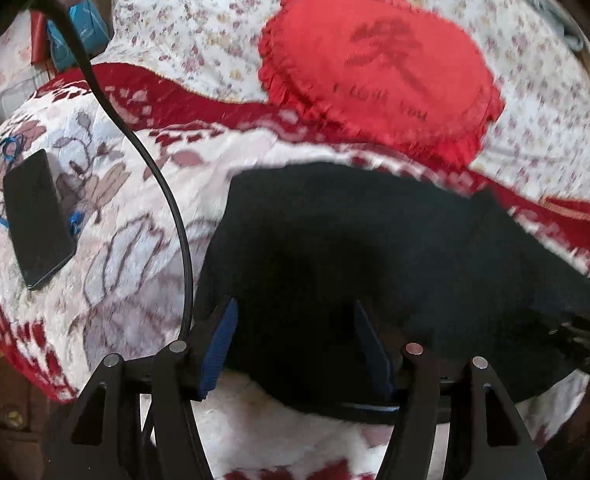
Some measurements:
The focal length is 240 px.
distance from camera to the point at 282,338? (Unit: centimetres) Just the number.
11.0
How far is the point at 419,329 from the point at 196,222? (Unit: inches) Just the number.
6.4
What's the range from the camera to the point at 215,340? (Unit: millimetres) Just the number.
80
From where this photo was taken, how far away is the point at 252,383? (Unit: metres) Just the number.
0.121
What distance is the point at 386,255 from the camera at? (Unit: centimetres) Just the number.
14.2
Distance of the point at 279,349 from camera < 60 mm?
Nope
